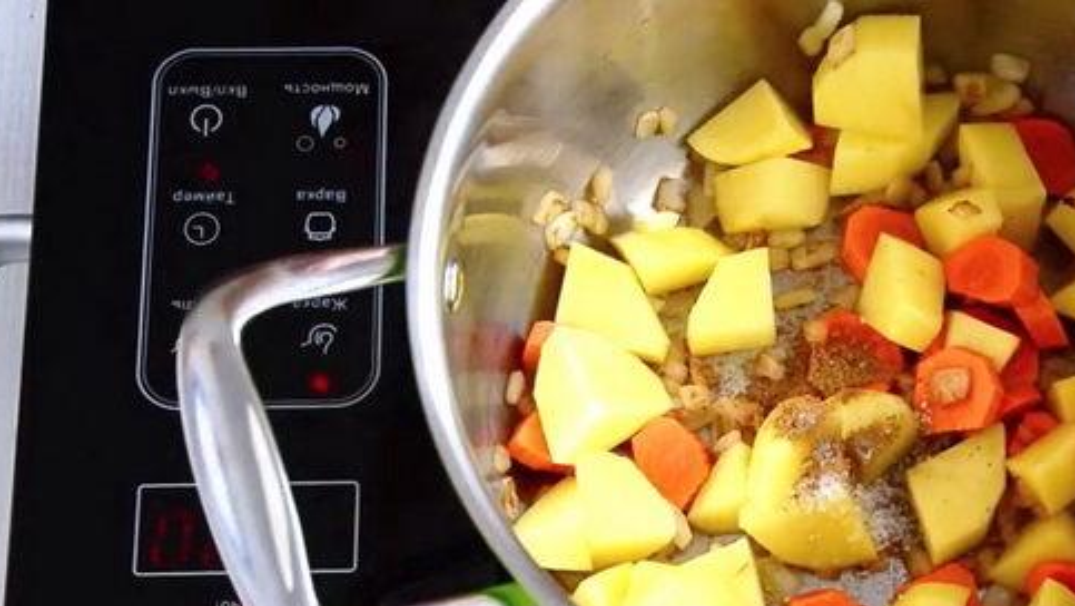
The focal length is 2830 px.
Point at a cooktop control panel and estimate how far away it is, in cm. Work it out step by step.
Location: (263, 206)
Opposite edges: (263, 50), (272, 406)
Apparent size = sqrt((272 - 263)^2 + (406 - 50)^2) = 356 px
Physical size ≈ 8.5 cm
Distance = focal length * physical size / apparent size = 2830 * 8.5 / 356 = 67.6 cm
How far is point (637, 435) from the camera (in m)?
0.67
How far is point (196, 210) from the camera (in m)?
0.68
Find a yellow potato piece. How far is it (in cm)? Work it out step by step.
Location: (804, 491)
Opposite edges: (782, 404), (826, 569)
Apparent size = sqrt((826 - 782)^2 + (569 - 404)^2) = 171 px
Physical size ≈ 4.0 cm
Distance = focal length * physical size / apparent size = 2830 * 4.0 / 171 = 66.2 cm
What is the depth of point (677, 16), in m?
0.68
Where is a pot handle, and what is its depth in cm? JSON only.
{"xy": [268, 493], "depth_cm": 53.8}
